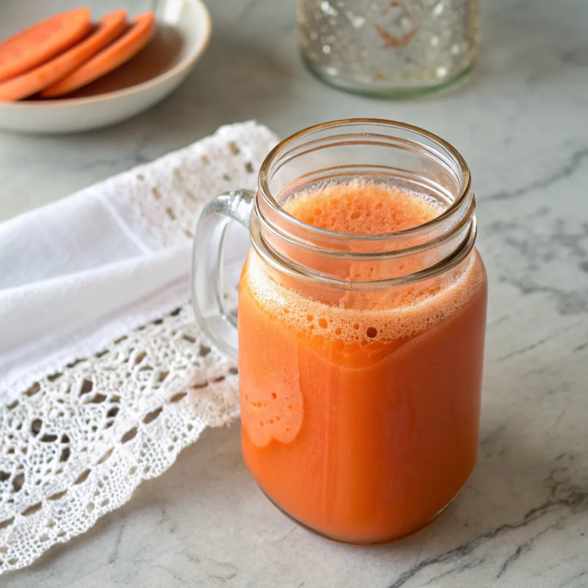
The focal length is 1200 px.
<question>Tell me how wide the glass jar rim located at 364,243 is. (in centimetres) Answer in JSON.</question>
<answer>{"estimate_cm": 6.7}</answer>
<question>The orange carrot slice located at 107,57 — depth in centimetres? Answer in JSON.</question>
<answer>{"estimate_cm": 58.3}</answer>
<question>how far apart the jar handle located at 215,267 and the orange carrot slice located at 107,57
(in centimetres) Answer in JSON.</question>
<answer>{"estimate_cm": 19.0}</answer>
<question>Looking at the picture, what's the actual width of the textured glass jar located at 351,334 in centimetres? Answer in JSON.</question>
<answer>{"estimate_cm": 8.4}</answer>
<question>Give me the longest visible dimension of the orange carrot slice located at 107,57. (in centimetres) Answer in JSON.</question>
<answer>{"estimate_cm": 6.5}</answer>
